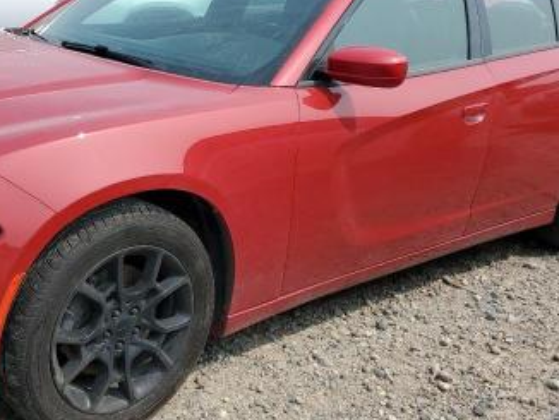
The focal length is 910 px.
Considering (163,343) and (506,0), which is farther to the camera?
(506,0)

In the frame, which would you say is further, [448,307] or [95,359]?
[448,307]

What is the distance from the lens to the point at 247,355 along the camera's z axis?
3.56 m

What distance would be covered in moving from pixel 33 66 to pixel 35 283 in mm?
1004

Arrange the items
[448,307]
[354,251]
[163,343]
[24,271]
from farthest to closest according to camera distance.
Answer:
[448,307] → [354,251] → [163,343] → [24,271]

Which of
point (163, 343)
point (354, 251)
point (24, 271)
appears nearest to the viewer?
point (24, 271)

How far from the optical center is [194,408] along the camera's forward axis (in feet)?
10.4

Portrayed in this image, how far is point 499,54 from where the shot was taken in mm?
4176

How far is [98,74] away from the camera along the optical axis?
3.14m

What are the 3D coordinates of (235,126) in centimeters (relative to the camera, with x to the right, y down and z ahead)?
(-14, -28, 300)

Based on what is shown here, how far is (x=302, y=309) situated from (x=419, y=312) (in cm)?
54

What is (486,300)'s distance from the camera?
4400 mm

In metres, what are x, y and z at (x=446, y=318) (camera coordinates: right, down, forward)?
(0.73, 0.48, 4.16)

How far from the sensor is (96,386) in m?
2.82

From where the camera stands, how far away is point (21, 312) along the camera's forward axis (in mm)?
2532

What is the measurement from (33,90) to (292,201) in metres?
0.97

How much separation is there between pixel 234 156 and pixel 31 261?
80 centimetres

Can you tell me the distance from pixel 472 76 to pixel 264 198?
1.31 m

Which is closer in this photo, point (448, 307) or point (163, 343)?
point (163, 343)

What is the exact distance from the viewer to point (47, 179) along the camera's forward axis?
2509 mm

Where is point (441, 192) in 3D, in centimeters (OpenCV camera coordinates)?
(67, -7, 389)

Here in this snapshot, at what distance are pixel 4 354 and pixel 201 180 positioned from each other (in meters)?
0.81

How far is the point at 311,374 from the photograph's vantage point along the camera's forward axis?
11.5 feet
